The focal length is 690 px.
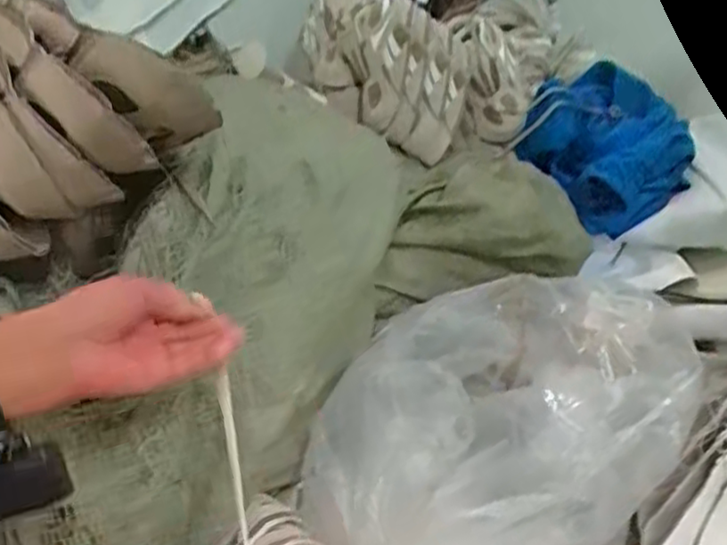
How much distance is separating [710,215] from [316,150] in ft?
2.960

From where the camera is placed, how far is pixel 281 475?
76.4 centimetres

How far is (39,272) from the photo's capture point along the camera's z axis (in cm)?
51.5

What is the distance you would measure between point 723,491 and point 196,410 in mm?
487

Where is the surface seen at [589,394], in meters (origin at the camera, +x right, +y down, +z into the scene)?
(0.220, 0.119, 0.682)

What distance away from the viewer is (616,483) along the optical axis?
65.5 cm

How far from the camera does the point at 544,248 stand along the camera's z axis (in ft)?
3.460

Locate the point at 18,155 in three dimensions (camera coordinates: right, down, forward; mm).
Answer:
(-215, -73, 423)

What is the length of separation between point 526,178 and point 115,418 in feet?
2.404

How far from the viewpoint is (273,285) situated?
0.610m

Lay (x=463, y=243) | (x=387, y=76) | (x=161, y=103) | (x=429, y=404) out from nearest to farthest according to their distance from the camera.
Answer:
(x=161, y=103) → (x=429, y=404) → (x=463, y=243) → (x=387, y=76)

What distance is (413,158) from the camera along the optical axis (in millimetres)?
1230

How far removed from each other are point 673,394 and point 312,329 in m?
0.355

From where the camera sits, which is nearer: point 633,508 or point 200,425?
point 200,425

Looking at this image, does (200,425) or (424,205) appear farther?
(424,205)

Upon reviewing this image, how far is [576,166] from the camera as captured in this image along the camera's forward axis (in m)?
1.205

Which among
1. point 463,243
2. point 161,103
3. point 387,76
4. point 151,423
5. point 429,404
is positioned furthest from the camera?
point 387,76

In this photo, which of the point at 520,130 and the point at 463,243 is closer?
the point at 463,243

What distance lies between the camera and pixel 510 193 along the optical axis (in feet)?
3.367

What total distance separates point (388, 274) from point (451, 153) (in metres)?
0.309

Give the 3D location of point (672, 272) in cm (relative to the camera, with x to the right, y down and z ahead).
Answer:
(53.9, -0.1, 122.8)

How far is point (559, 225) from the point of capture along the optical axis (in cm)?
108.1

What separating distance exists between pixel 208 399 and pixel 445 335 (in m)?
0.348
